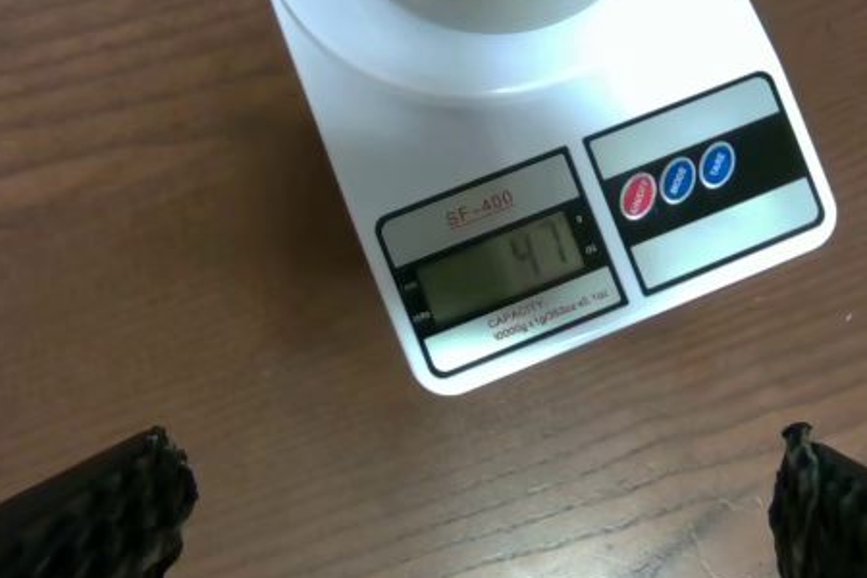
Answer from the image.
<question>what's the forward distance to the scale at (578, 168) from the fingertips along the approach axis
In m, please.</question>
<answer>About 0.13 metres.</answer>
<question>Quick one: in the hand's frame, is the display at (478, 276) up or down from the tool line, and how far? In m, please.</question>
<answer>Down 0.02 metres.</answer>
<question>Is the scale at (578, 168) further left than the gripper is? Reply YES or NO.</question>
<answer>NO.</answer>
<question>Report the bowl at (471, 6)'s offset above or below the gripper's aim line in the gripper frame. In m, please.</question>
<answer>Up 0.06 metres.</answer>
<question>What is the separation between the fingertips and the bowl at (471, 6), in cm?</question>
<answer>About 13 centimetres.</answer>
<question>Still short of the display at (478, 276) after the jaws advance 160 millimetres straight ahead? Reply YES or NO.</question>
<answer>NO.</answer>
